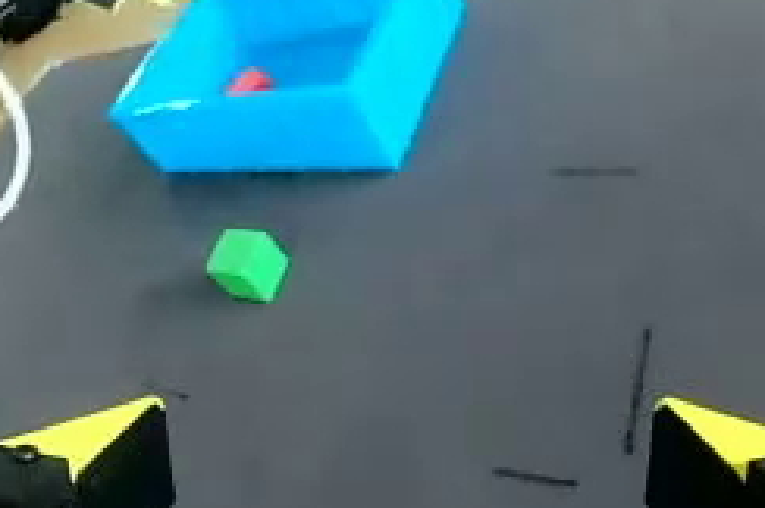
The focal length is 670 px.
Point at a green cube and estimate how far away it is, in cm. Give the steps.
Position in the image: (242, 271)
Edges: (215, 248), (282, 282)
Apparent span = √((282 - 215)² + (282 - 248)²) = 75 px
Physical span ≈ 4.4 cm
Depth = focal length × physical span / apparent span = 670 × 4.4 / 75 = 39.3 cm
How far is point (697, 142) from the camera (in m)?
0.333
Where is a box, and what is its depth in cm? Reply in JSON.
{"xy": [330, 95], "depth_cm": 35.8}
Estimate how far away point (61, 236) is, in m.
0.510
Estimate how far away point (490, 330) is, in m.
0.310
